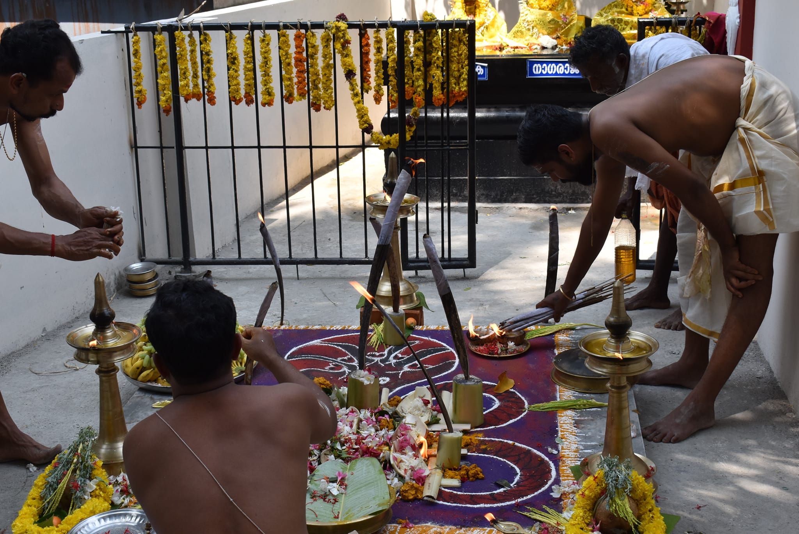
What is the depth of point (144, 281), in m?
5.305
